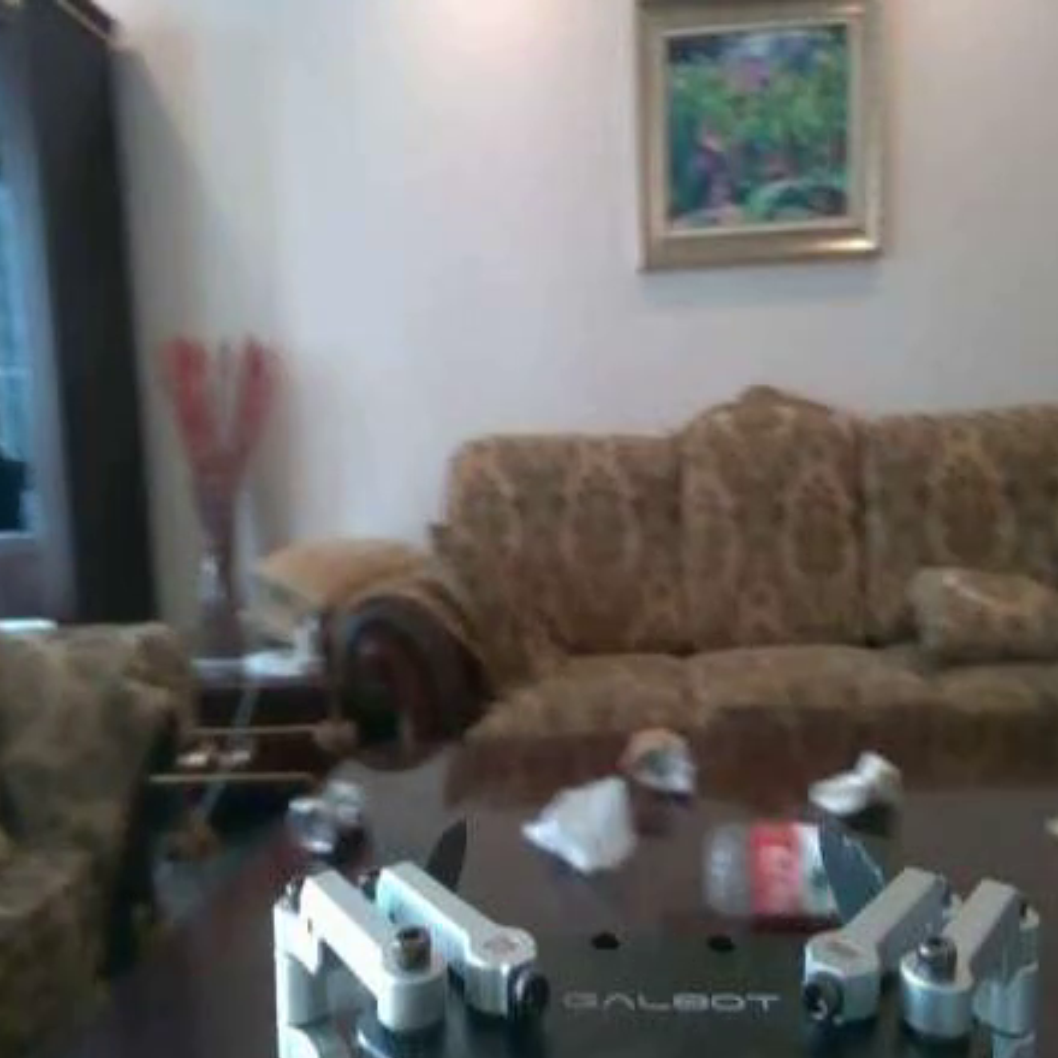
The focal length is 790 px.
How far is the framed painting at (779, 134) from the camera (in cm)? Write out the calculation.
Real span ≈ 77.0 cm
Edge pixels: (640, 134), (878, 134)
Span in the image = 878 − 640 = 238 px
Depth = focal length × real span / span in the image = 790 × 77.0 / 238 = 255.6 cm
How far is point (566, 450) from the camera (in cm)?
242.7
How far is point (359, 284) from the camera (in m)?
2.687
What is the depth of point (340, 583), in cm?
223.1
